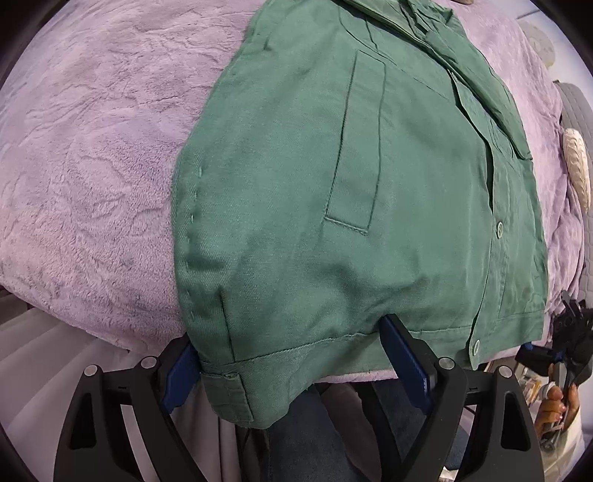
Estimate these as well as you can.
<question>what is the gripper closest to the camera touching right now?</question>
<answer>it has its fingers at the bottom hem of a green button-up garment.</answer>
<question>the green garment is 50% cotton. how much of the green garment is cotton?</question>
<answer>50%</answer>
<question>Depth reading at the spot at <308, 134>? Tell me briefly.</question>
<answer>In this image, the depth of the spot at <308, 134> is roughly 10cm.</answer>
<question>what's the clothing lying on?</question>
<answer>a fuzzy pinkish-purple blanket</answer>
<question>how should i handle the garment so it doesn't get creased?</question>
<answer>hold it by the edges and smooth it flat before folding it.</answer>
